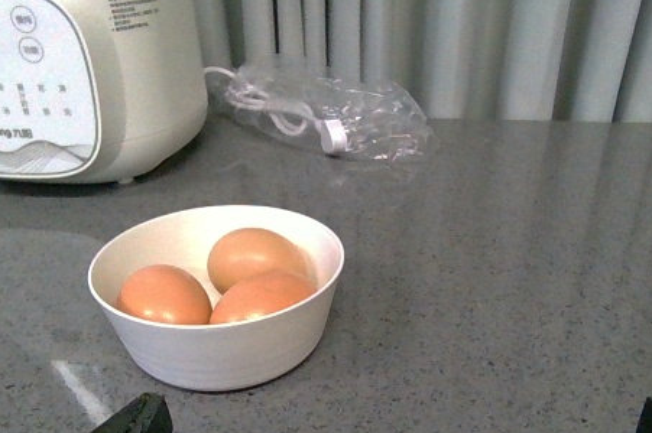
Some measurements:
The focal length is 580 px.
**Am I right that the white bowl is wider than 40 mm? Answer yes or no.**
Yes.

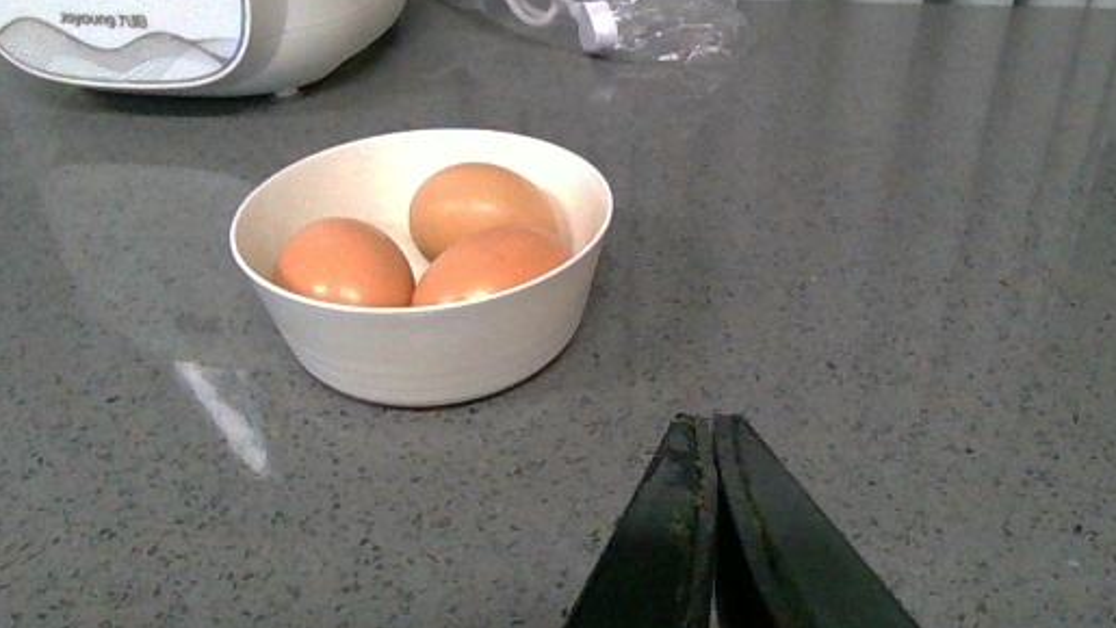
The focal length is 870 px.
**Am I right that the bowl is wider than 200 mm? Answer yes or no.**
No.

